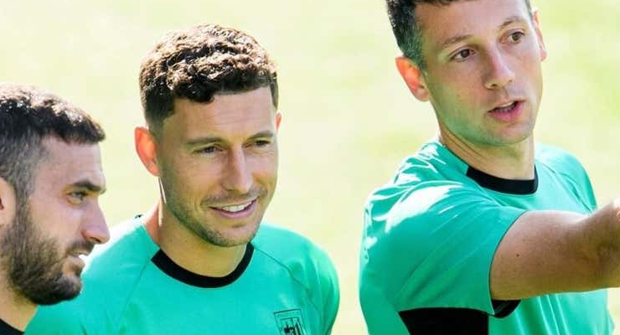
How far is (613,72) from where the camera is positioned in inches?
1608

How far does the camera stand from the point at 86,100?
38.7 metres

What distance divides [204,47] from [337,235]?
21.8 m

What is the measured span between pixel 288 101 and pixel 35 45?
375cm

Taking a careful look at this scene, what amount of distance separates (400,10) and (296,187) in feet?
78.8

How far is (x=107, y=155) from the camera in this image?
3572 centimetres

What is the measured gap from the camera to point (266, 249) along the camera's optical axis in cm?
1176

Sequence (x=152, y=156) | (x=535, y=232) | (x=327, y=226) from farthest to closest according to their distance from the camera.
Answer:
(x=327, y=226)
(x=152, y=156)
(x=535, y=232)

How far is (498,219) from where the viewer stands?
32.2 feet

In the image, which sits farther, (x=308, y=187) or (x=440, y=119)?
(x=308, y=187)

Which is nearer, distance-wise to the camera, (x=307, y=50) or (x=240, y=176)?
(x=240, y=176)

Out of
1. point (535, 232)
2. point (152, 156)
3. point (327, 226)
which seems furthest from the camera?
point (327, 226)

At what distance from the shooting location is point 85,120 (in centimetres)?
1042

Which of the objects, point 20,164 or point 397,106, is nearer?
point 20,164

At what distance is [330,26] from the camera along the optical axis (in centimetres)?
4328

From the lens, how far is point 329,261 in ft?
39.9

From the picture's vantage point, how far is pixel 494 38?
36.0 ft

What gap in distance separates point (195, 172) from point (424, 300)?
1235 mm

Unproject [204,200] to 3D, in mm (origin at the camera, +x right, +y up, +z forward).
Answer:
(-364, -115, 11083)

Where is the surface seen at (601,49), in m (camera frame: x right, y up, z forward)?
(3.79, 1.53, 41.57)

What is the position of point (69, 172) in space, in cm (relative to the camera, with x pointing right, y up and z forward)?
(-76, -1, 1017)

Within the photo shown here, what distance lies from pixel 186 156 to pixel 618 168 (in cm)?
2493

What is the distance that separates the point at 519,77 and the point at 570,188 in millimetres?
960
